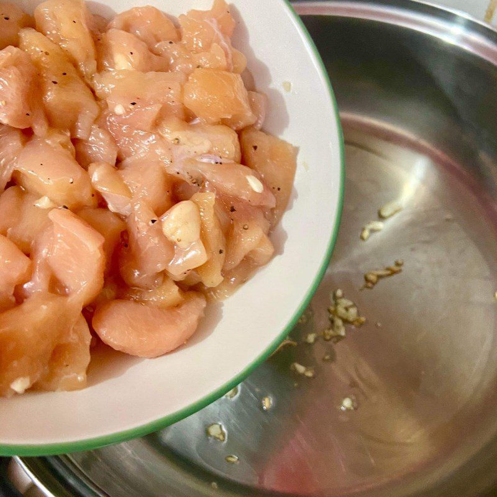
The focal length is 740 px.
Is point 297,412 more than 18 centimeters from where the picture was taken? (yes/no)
yes

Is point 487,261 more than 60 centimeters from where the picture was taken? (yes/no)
no

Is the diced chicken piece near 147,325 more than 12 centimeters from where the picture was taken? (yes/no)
yes

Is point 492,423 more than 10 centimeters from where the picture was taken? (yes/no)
yes

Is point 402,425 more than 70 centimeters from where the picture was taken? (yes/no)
no

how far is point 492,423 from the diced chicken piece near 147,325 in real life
6.8 inches

